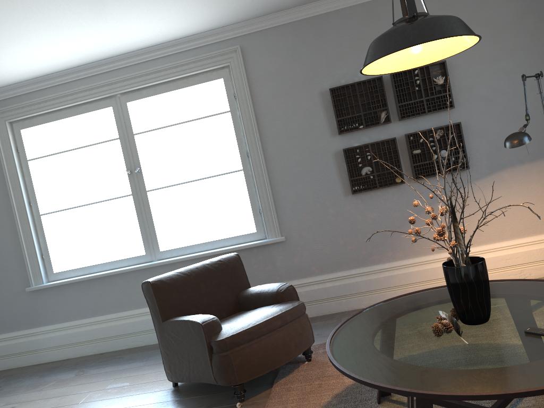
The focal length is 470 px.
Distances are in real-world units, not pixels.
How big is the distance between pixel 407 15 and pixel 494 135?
8.21ft

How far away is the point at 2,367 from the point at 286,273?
3078mm

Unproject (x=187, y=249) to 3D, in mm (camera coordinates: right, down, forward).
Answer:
(-815, 471, 4532)

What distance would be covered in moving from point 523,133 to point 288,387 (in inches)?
81.8

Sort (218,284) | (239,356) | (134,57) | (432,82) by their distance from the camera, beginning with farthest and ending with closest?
(134,57)
(432,82)
(218,284)
(239,356)

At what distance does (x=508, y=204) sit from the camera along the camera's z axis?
406cm

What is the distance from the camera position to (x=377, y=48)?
1914 millimetres

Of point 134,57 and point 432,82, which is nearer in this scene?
point 432,82

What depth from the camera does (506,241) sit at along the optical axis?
4.08m

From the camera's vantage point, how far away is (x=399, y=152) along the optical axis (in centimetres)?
416

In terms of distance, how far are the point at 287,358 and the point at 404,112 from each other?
7.72 ft

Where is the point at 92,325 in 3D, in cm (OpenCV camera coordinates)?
(-177, 123, 465)

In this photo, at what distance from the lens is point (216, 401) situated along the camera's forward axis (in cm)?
298

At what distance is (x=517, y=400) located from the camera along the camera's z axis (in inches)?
88.2

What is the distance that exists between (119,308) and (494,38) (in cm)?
421

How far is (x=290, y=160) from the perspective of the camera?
4.30 meters

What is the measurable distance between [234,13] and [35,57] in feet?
5.63

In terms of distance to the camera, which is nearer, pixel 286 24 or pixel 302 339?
pixel 302 339

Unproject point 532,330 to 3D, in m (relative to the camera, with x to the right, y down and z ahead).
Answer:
(1.01, 0.50, 1.83)

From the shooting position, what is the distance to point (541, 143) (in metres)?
3.99

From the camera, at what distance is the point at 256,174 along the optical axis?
433 centimetres

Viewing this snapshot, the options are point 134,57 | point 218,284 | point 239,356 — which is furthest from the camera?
point 134,57
